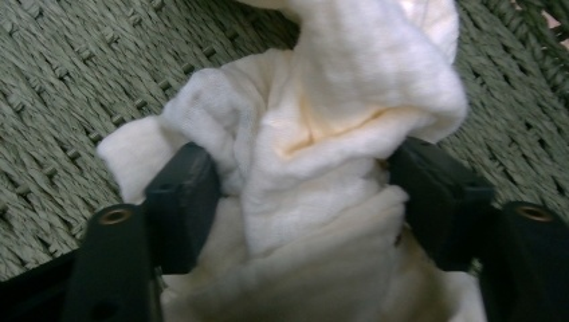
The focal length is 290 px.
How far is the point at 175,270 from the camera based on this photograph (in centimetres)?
7.2

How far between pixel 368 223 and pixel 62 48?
4.86 inches

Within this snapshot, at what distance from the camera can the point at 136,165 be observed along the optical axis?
8.9cm

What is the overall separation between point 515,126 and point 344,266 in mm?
88

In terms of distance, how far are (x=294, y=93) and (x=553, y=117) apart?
0.338 feet

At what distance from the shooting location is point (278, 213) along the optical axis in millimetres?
85

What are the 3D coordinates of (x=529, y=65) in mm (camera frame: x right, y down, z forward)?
(94, -37, 110)

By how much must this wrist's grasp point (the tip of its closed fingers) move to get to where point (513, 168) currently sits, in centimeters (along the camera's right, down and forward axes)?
(7.9, 0.1, 0.0)

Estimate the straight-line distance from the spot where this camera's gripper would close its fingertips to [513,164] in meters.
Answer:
0.079

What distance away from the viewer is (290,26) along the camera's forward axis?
10.8 cm

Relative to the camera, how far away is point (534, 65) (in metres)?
0.111

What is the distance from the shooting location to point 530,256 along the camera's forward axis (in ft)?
0.179

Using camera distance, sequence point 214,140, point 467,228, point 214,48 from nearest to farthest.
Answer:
point 467,228
point 214,140
point 214,48

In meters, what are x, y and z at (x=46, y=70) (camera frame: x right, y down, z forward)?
(-0.088, -0.033, 0.106)

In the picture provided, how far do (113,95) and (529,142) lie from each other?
0.159 m

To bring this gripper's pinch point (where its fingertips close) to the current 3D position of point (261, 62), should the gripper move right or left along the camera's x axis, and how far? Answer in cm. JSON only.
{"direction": "left", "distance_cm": 1.7}

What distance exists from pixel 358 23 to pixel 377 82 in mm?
16

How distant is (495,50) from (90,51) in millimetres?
152

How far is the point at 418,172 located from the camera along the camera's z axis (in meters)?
0.078

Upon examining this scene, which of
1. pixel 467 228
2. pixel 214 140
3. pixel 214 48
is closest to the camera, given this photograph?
pixel 467 228

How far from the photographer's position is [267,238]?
0.277 ft

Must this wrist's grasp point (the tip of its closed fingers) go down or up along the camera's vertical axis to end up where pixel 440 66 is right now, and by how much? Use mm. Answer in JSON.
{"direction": "up", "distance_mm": 28}

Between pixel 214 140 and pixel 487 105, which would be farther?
pixel 487 105

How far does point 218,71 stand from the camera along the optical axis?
0.089 m

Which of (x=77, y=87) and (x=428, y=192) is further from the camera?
(x=77, y=87)

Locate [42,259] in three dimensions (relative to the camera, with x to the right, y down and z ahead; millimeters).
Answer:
(-89, 36, 106)

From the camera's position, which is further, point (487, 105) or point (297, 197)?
point (487, 105)
